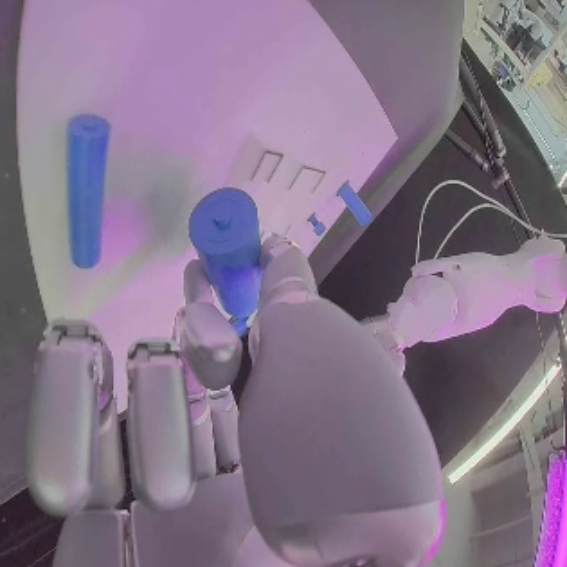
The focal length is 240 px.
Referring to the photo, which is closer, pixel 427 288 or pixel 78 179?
pixel 78 179

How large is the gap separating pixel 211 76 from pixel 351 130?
15.8cm

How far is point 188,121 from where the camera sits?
95 millimetres

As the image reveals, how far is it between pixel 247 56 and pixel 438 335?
1.379ft

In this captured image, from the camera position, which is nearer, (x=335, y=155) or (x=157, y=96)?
(x=157, y=96)

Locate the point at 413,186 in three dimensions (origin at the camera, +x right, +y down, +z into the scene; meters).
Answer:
(0.396, -0.245, 0.679)

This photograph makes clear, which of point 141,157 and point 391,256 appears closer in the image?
point 141,157

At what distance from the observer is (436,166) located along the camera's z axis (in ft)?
2.08

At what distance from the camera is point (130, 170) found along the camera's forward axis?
0.09 meters

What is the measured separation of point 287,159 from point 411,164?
0.55 meters

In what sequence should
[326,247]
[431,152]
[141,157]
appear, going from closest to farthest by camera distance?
[141,157], [326,247], [431,152]

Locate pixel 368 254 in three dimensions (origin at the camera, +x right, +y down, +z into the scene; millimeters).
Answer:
(282, -80, 793)

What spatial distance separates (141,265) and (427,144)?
65.0 centimetres

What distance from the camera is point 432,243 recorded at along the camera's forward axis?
2.276ft

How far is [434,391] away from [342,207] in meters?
0.94

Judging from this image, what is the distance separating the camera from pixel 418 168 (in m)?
0.66

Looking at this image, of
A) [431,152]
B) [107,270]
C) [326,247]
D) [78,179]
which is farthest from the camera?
[431,152]

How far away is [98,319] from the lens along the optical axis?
0.418 feet

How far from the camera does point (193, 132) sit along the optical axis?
0.331 feet

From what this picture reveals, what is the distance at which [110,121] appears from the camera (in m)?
0.07

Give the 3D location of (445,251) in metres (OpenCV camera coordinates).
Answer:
(0.519, -0.097, 0.693)

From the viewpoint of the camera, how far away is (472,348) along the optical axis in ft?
2.77
